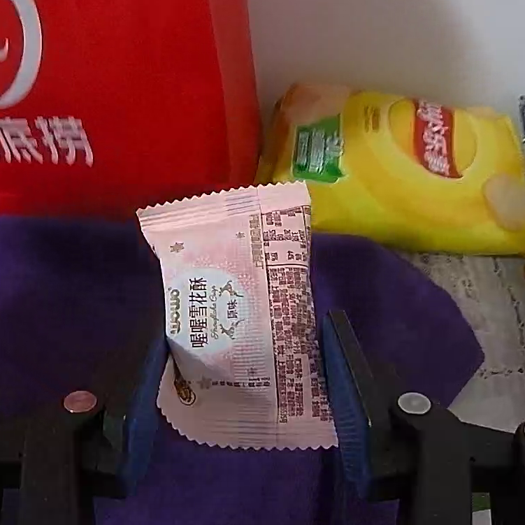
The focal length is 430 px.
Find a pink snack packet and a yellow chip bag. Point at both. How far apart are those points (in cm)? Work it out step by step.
Pink snack packet: at (244, 375), depth ~ 10.5 cm
Yellow chip bag: at (396, 170), depth ~ 22.6 cm
Gap across the image ~ 10.5 cm
Depth gap = 22.6 - 10.5 = 12.1 cm
Total distance = sqrt(gap across the image**2 + depth gap**2) = sqrt(10.5**2 + 12.1**2) = 16.0 cm
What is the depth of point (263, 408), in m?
0.104
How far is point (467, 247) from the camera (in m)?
0.221
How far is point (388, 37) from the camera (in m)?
0.269
